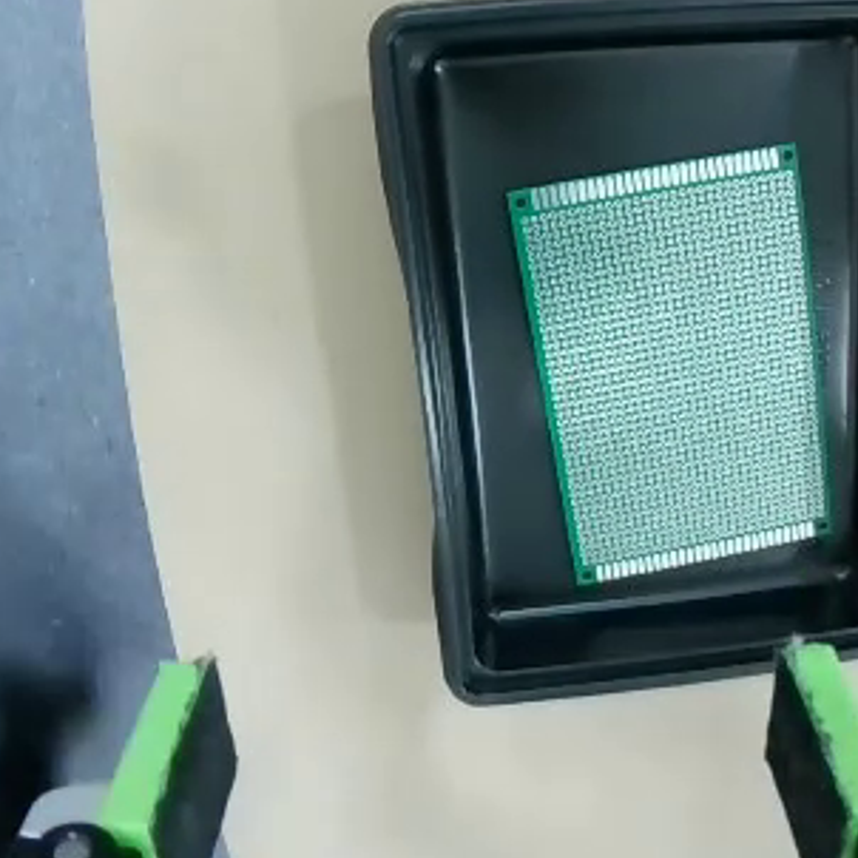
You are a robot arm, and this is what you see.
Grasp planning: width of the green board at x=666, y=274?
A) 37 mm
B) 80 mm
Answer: B
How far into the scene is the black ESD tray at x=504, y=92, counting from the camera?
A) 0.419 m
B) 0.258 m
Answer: B
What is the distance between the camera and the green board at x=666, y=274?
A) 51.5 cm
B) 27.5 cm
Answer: B
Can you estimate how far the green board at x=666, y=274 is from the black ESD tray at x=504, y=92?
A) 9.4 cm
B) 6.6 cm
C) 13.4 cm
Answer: B
